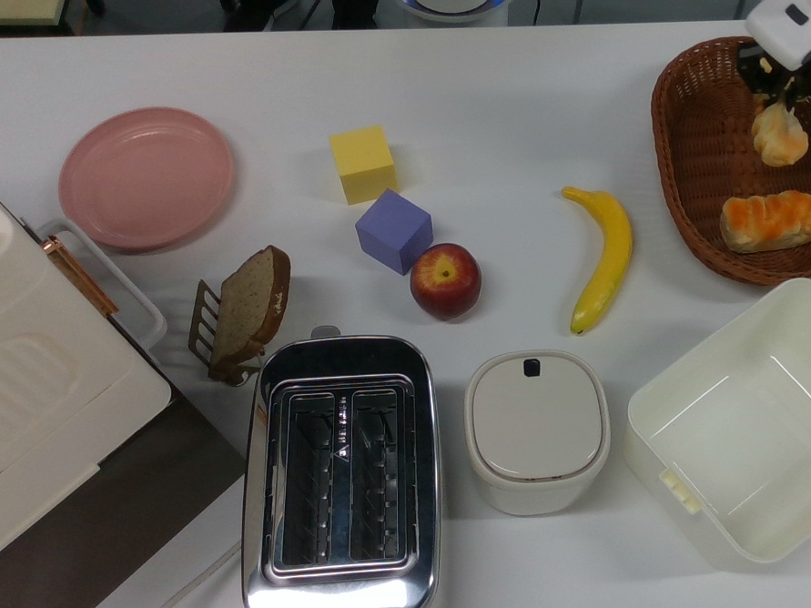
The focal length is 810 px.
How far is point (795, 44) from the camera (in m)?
0.709
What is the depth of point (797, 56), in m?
0.710
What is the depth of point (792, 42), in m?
0.709
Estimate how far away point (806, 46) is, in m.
0.707
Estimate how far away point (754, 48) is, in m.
0.833
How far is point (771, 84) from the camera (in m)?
0.869
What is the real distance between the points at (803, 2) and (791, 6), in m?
0.010
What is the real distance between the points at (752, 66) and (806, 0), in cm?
13.5
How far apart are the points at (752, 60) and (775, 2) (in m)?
0.129
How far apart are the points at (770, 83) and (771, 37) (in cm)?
15.9
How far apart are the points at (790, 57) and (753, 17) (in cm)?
5.0
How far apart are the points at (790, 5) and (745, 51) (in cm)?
12.5
